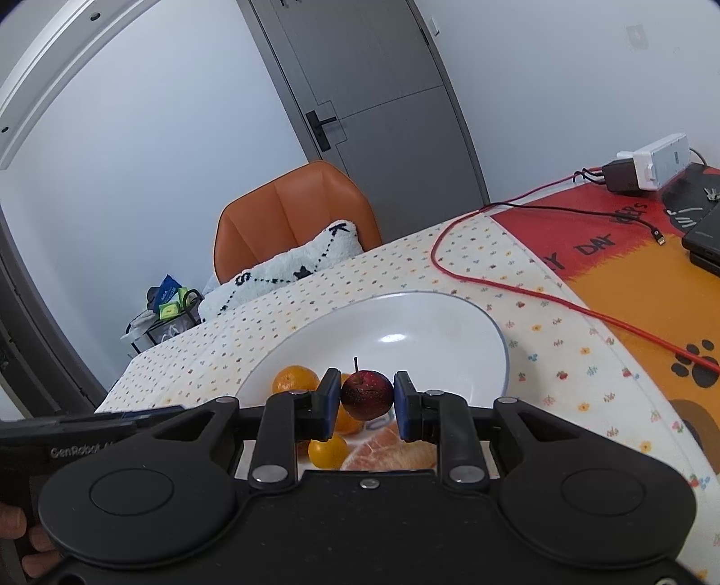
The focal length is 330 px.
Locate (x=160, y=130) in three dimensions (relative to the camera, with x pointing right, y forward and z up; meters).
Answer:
(-1.248, 1.536, 0.995)

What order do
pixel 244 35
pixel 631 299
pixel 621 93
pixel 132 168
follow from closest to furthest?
pixel 631 299 → pixel 621 93 → pixel 244 35 → pixel 132 168

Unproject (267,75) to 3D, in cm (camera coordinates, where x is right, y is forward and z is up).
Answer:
(-55.4, 148.1, 120.8)

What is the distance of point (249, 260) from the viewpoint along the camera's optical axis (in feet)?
3.031

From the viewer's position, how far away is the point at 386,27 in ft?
4.547

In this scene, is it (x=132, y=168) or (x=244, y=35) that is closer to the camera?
(x=244, y=35)

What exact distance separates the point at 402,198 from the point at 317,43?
102.5cm

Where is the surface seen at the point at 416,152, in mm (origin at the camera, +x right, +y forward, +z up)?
(259, 1729, 804)

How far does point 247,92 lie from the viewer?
1.511 m

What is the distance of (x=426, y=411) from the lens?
0.096 m

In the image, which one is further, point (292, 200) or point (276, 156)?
point (276, 156)

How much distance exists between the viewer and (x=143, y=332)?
1.871 metres

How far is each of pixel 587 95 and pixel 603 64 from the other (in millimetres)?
135

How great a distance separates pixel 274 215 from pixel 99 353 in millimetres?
2507

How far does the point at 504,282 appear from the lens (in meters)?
0.311

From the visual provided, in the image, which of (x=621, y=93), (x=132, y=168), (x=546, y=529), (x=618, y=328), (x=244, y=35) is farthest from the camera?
(x=132, y=168)

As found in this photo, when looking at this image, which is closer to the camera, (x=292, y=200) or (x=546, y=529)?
(x=546, y=529)

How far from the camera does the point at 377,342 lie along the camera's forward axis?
28.9 centimetres

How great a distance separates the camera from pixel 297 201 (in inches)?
36.88

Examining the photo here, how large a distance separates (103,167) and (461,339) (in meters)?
2.422

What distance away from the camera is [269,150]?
5.502ft

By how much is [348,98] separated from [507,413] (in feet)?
6.086

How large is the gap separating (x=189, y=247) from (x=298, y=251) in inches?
54.73
